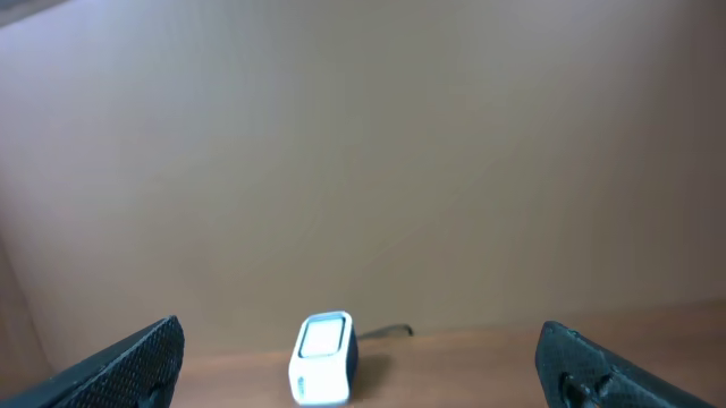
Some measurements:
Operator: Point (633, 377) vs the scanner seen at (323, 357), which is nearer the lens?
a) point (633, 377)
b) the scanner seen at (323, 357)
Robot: a)
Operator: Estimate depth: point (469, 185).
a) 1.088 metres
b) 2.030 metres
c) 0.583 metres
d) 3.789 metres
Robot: c)
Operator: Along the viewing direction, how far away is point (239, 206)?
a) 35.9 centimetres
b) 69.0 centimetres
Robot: b)
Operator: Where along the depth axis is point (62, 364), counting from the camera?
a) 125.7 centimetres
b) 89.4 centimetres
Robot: b)
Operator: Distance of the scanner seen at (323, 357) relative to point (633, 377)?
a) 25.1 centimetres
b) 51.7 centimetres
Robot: b)
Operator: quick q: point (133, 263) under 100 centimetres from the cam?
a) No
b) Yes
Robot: b)
